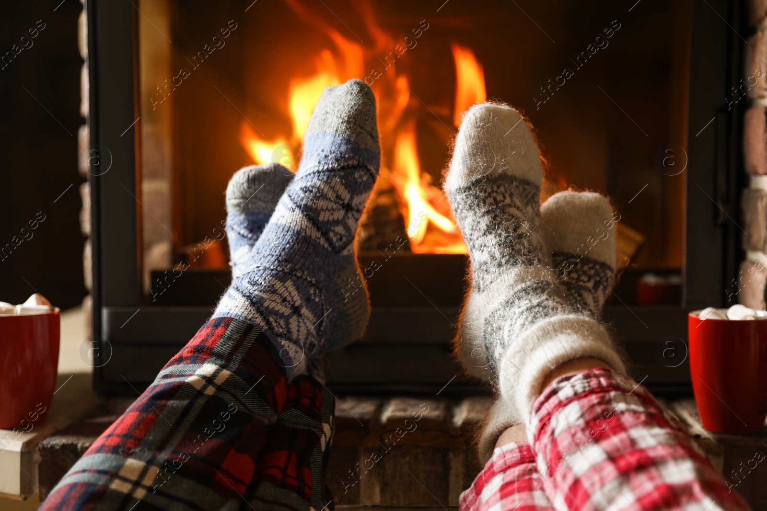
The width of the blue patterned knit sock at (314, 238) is 8.6cm.
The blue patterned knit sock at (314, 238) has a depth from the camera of 77.1cm.
